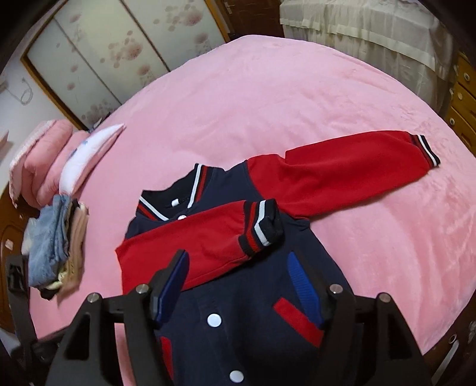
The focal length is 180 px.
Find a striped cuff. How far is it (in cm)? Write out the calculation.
Pixel: (263, 224)
Edge pixels: (244, 229), (282, 226)
Apparent size = sqrt((282 - 244)^2 + (229 - 226)^2) = 38 px
Physical size: about 4.5 cm
Distance = focal length * physical size / apparent size = 180 * 4.5 / 38 = 21.3 cm
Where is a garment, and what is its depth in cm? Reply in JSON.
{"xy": [242, 327], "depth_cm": 16.8}
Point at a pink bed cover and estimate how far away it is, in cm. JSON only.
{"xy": [255, 95], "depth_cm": 38.3}
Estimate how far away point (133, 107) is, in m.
0.879
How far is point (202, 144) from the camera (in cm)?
36.0
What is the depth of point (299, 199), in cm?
22.2
